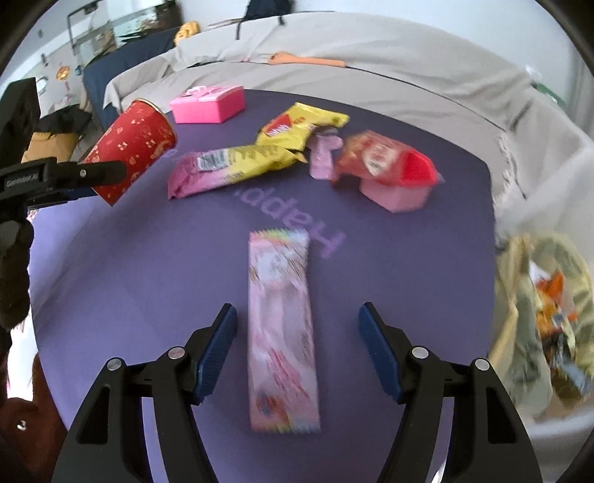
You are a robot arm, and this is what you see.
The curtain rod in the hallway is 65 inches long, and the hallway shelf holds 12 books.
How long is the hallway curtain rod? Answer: 65 inches
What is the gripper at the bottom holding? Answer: It isn't holding anything.
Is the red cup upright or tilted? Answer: Tilted
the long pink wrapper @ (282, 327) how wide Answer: My estimate is 35 millimetres.
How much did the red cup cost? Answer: I can't tell the red cup's price from the photo.
